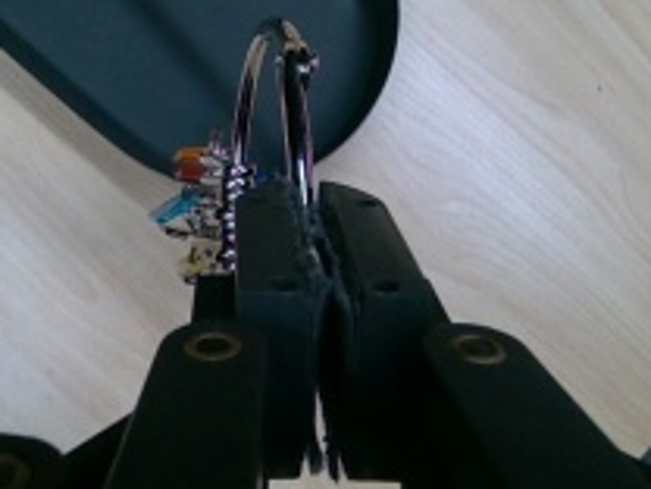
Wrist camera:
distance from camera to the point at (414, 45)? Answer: ~34.1 centimeters
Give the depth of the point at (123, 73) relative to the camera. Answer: ~30.6 centimeters
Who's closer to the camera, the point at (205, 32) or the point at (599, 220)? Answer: The point at (205, 32)
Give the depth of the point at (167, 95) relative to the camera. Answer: ~31.2 centimeters
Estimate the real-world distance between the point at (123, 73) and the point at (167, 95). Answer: ~2.3 centimeters
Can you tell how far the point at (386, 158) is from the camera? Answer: ~34.3 centimeters
